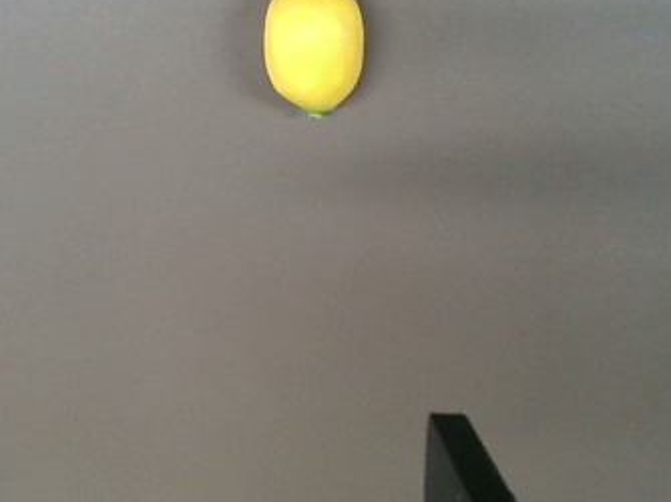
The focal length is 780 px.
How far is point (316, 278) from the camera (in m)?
0.565
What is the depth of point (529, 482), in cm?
60.2
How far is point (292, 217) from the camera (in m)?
0.554
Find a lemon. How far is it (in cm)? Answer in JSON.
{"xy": [314, 33], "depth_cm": 46.4}
